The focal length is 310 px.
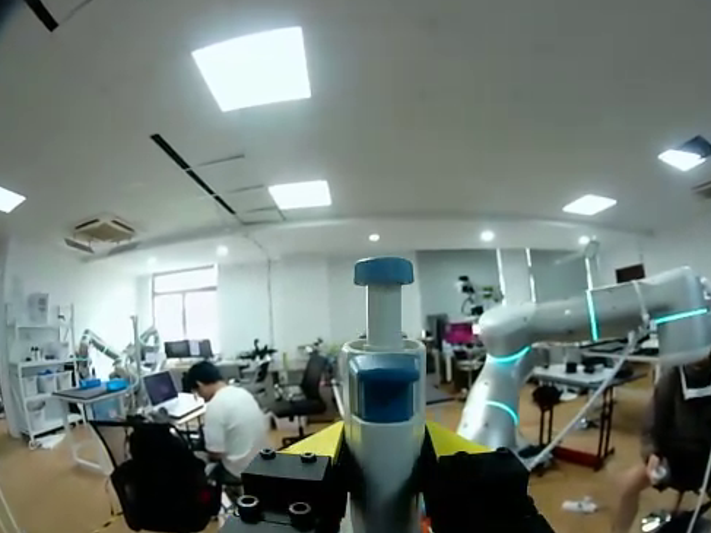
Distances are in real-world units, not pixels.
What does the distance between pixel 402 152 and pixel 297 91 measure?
3.892ft

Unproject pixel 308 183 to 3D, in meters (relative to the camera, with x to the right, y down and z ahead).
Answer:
(-0.462, -0.822, 2.955)

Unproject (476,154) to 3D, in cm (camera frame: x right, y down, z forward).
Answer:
(105.3, -104.1, 251.2)

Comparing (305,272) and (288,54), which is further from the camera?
(305,272)

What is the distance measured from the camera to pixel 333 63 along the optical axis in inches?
59.18

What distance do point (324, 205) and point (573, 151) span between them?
2.681m

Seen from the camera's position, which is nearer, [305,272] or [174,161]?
[174,161]

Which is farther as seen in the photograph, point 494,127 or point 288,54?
point 494,127

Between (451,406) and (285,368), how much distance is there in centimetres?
234.9

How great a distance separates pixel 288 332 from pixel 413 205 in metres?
2.943

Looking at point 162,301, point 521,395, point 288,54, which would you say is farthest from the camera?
point 162,301

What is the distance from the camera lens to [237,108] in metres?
1.769

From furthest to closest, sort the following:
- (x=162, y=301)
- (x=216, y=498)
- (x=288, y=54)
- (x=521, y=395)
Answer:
(x=162, y=301) > (x=521, y=395) > (x=288, y=54) > (x=216, y=498)

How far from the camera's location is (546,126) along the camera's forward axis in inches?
76.17

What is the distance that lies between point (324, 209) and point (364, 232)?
0.868m

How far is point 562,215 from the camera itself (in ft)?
12.853

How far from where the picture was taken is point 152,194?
8.565 ft

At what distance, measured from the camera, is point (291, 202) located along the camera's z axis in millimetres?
3338

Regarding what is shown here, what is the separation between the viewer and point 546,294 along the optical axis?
17.881ft

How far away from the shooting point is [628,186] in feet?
8.491

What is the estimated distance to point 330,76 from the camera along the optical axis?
5.279ft

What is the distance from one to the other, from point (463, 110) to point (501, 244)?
3.986m

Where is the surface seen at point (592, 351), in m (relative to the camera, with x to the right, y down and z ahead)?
(3.067, 1.007, 3.063)
